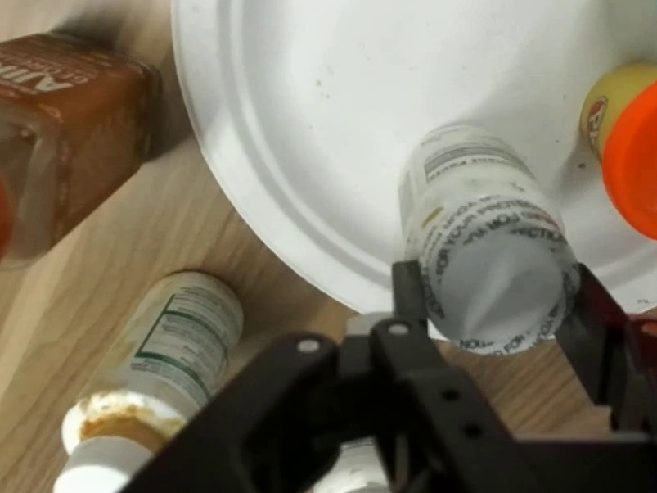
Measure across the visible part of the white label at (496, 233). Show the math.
Actual size ≈ 3.6 cm
Edge pixels: (419, 266), (552, 210)
Size in pixels = √((552 − 419)² + (266 − 210)²) = 144 px
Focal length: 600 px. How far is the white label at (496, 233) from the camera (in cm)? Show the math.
Distance from the camera = focal length × actual size ÷ size in pixels = 600 × 3.6 ÷ 144 = 15.0 cm
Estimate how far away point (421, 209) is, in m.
0.167
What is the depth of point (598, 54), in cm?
20.5
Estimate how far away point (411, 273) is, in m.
0.156
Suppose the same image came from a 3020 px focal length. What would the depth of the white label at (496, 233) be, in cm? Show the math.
Distance from the camera = focal length × actual size ÷ size in pixels = 3020 × 3.6 ÷ 144 = 75.5 cm
